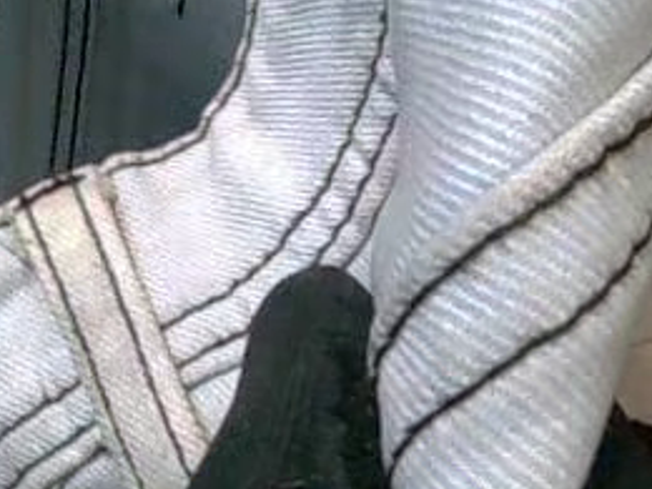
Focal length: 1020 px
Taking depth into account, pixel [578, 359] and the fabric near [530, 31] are 0.020 m apart.
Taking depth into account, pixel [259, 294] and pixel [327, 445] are 0.048 m apart.
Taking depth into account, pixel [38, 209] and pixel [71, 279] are 0.009 m apart.
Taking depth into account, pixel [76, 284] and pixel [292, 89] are 0.032 m apart.
